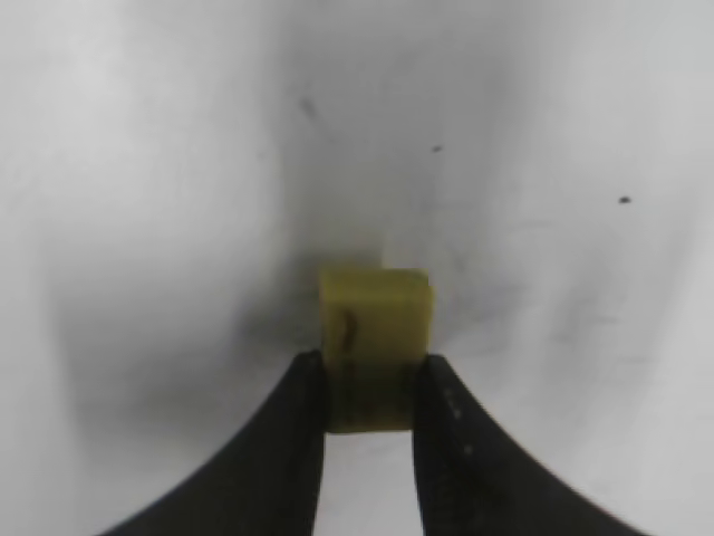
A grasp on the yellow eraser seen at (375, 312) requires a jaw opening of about 2.1 centimeters.
